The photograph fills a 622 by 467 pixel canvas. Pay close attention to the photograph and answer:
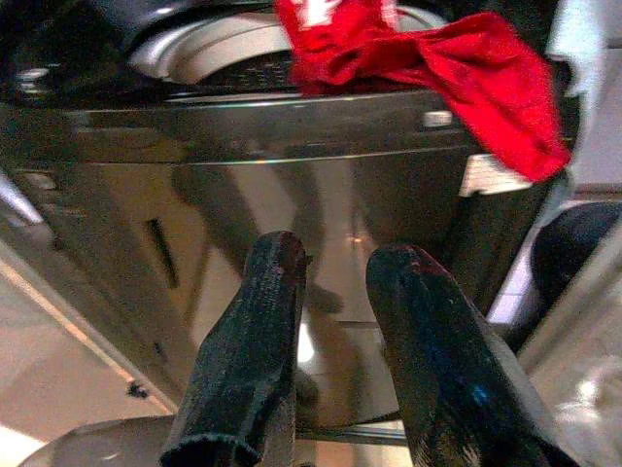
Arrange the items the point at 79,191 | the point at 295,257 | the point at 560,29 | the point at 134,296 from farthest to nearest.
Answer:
the point at 134,296, the point at 79,191, the point at 560,29, the point at 295,257

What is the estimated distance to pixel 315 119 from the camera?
304 millimetres

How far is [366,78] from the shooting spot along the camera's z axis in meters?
0.314

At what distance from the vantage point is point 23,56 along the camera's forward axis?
1.235 ft

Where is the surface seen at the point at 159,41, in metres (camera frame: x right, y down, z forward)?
(-0.258, -0.318, 0.668)

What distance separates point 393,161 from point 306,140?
7.4 cm

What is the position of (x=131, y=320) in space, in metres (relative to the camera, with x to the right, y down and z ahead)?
(-0.240, 0.124, 0.524)

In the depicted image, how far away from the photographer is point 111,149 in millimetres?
336

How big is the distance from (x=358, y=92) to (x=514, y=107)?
0.116 metres

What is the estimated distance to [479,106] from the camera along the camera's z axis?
294 millimetres

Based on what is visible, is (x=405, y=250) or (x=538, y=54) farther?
(x=538, y=54)

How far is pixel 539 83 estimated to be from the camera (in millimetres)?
282

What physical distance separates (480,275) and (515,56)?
0.260m

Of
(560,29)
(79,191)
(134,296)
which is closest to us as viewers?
(560,29)

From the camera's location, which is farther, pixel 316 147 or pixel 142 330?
pixel 142 330

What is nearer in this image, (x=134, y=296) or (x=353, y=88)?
(x=353, y=88)

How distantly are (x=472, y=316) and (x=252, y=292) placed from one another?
39mm

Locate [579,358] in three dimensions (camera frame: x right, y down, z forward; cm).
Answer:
(28.6, 13.9, 41.5)

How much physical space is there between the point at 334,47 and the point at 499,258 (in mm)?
290

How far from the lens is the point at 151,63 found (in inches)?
25.73

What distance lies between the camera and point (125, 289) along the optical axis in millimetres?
476

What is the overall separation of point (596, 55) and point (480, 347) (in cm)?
33.3

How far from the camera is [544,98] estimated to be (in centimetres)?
28.4
